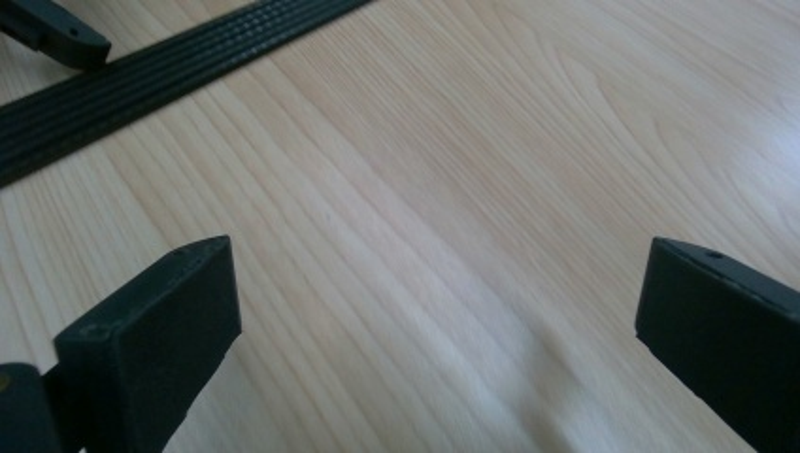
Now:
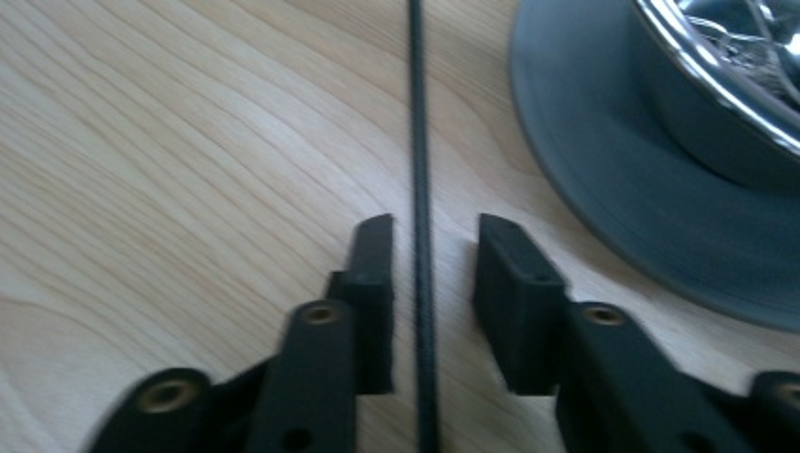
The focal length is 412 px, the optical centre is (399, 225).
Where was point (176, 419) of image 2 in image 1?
on the gripper
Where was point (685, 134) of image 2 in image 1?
out of view
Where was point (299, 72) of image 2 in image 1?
out of view
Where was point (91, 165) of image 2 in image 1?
out of view
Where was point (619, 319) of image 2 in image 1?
on the gripper
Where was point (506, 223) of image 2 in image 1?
on the gripper
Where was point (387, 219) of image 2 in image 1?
on the gripper
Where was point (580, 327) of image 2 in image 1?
on the gripper
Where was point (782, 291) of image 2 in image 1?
out of view
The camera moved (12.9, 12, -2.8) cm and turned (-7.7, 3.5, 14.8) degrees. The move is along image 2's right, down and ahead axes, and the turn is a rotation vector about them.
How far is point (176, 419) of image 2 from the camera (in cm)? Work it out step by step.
Match in image 1: it moves with the camera, so can't triangulate
Estimated depth ≈ 5.1 cm
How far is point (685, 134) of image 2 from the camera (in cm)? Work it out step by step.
Match in image 1: out of view, so can't triangulate
Estimated depth ≈ 11.0 cm
